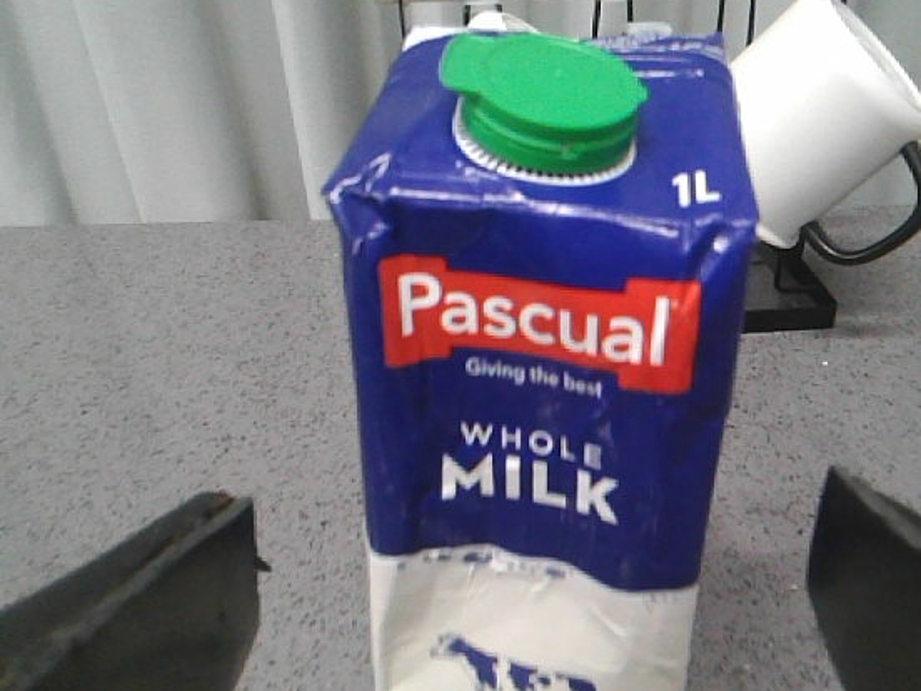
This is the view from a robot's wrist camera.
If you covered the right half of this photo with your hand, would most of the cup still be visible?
no

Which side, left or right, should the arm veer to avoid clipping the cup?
left

